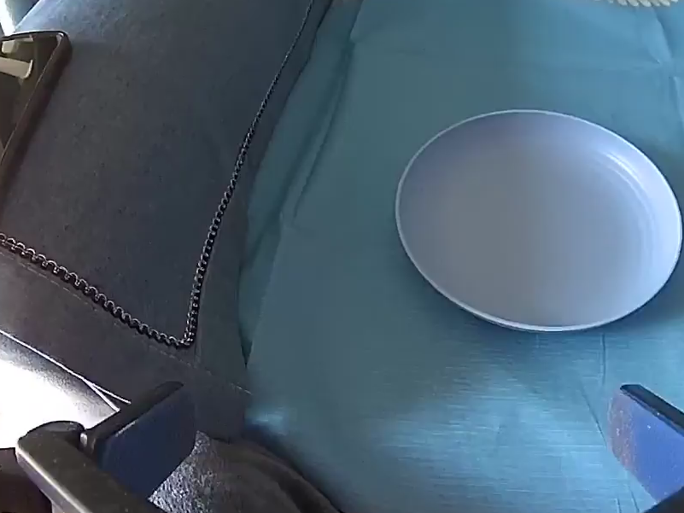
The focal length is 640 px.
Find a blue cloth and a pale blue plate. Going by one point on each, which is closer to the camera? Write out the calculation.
Blue cloth: pixel (423, 414), depth: about 36.3 cm
Pale blue plate: pixel (541, 222), depth: about 44.1 cm
Compare the depths: 36.3 < 44.1
Answer: blue cloth
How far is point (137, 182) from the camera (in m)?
0.329
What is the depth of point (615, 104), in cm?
52.8
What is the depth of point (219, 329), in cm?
36.3
